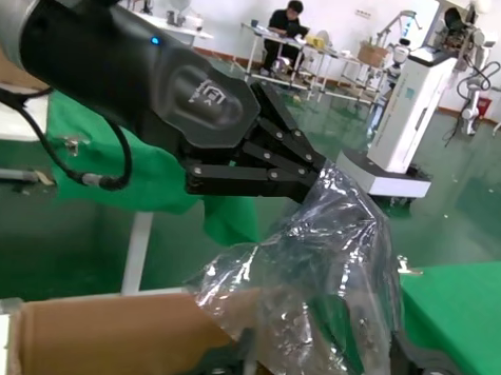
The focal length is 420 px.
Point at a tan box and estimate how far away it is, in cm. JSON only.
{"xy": [370, 54], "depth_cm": 619.7}
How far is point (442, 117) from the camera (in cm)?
764.4
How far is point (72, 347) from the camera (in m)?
0.442
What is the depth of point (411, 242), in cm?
284.2
